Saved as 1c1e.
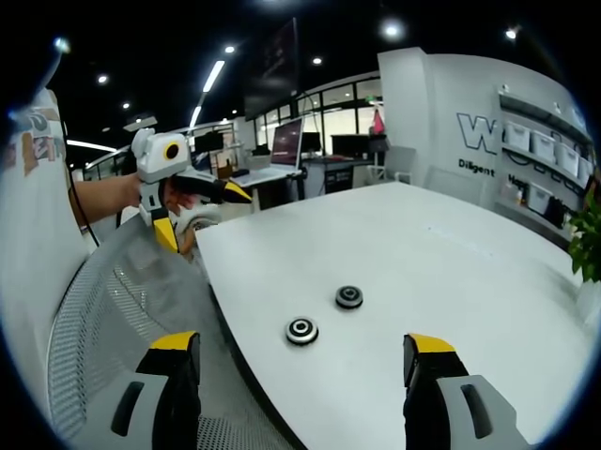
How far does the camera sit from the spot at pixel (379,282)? ~0.335 meters
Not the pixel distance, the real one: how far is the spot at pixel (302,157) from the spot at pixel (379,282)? ~2.532 meters
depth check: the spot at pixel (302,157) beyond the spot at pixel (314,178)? yep
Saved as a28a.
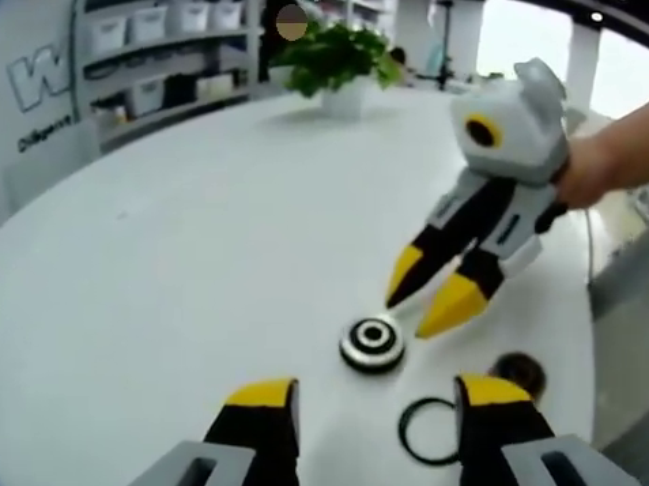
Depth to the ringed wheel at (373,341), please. ~0.174 meters
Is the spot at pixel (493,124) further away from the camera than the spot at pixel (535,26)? nope
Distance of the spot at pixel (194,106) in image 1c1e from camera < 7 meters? yep
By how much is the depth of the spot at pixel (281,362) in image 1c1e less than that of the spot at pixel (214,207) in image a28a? 0.157 meters
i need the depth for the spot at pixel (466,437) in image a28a ~0.065 meters
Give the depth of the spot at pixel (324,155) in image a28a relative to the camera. ~0.503 meters
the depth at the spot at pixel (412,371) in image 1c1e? ~0.067 meters
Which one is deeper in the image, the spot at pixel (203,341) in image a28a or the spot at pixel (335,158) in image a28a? the spot at pixel (335,158) in image a28a
